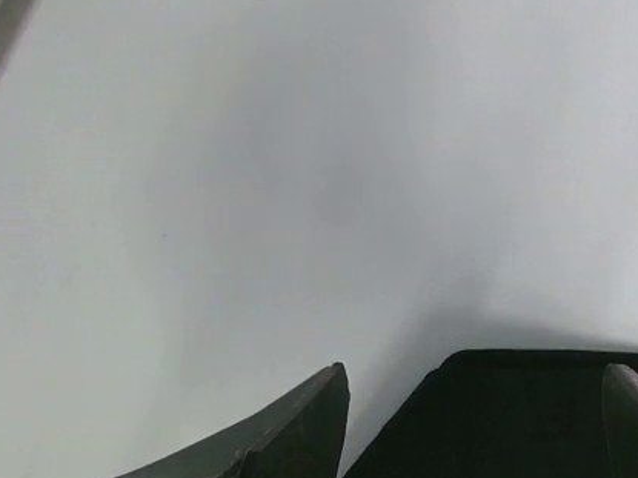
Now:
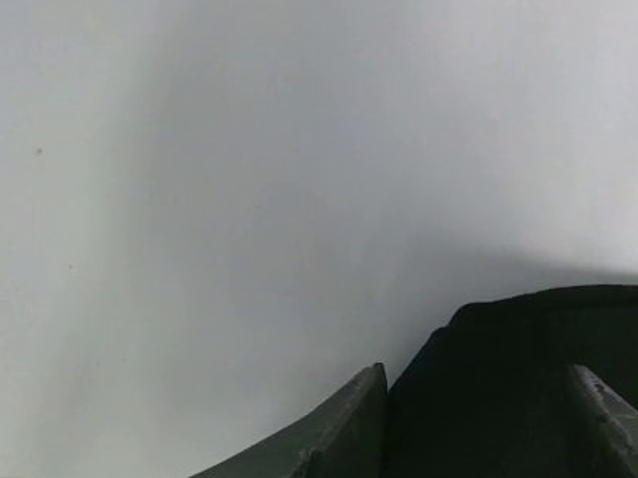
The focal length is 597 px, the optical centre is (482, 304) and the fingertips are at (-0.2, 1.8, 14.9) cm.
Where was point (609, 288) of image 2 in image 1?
[591, 352]
